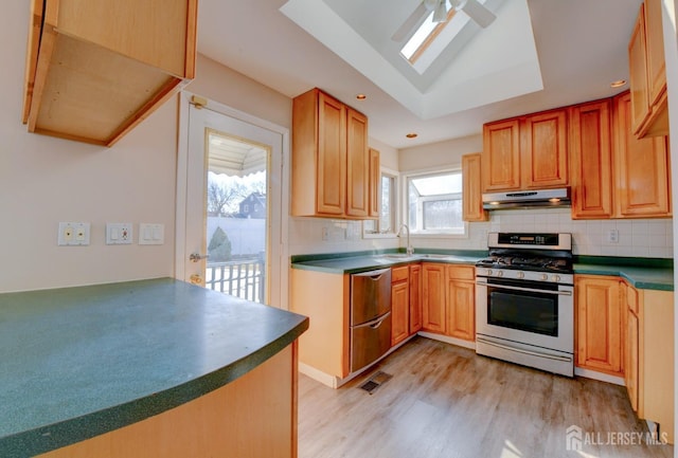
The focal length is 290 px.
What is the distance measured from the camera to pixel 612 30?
5.57ft

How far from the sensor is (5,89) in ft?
4.10

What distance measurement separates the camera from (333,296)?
230cm

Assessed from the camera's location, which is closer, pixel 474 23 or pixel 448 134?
pixel 474 23

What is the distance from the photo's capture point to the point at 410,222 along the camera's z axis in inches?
160

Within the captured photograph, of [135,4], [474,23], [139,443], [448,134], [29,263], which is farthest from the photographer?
[448,134]

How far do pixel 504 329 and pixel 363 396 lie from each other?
4.83 feet

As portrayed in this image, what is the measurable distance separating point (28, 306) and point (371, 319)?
6.66 feet

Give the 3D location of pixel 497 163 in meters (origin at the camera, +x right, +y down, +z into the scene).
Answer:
(1.65, -0.68, 3.04)

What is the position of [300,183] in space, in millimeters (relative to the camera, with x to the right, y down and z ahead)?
(-334, -393, 2521)

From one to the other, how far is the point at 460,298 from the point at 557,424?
131 centimetres

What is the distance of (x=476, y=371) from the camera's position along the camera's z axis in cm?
250

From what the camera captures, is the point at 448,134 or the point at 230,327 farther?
the point at 448,134

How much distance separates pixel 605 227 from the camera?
2.73m

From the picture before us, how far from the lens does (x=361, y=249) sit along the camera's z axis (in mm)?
3461

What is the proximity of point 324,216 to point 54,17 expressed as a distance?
6.77 feet

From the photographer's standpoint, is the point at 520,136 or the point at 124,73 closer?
the point at 124,73

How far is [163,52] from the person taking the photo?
0.73 meters

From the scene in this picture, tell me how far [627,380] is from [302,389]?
2348mm

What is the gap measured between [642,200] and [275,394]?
3075mm

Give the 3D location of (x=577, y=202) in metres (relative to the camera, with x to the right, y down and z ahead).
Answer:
(2.16, -0.24, 2.65)

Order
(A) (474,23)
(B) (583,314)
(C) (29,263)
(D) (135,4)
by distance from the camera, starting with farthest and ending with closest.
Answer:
(A) (474,23) → (B) (583,314) → (C) (29,263) → (D) (135,4)

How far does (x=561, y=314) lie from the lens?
2424mm
